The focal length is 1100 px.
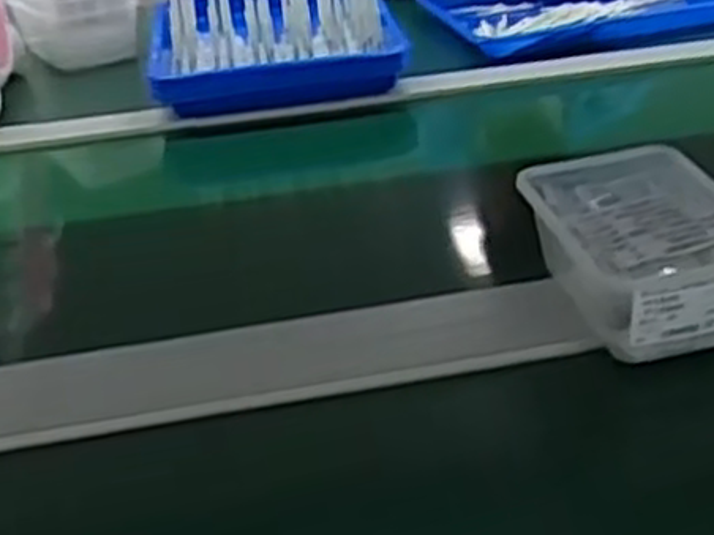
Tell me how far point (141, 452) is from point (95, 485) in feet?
0.122

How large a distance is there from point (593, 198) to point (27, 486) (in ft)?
1.422

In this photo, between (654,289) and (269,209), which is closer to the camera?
(654,289)

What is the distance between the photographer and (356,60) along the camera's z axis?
107.7cm

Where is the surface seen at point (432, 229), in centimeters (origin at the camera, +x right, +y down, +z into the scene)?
(8.2, -4.1, 118.7)

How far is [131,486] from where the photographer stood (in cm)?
74.9

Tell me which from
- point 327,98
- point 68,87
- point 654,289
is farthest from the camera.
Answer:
point 68,87

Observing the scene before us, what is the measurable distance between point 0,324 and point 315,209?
345mm

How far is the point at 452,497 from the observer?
2.397 ft

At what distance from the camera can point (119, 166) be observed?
1382 millimetres

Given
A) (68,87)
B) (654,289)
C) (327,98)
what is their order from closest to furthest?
(654,289) < (327,98) < (68,87)

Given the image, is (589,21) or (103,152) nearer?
(589,21)

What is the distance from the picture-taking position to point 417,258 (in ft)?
3.902

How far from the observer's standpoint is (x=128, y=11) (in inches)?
49.73

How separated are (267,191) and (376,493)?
0.483m

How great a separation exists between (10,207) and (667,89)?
3.028ft

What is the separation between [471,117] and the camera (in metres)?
1.628

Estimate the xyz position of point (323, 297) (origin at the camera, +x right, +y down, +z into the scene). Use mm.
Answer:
(-35, 33, 1203)

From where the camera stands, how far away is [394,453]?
0.746 meters

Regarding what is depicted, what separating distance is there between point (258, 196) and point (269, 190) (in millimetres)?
13

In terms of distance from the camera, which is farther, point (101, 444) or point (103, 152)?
point (103, 152)

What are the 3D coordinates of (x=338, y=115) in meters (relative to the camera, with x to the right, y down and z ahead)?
(-0.017, -0.153, 1.118)

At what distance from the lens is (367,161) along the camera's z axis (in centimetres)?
115.2
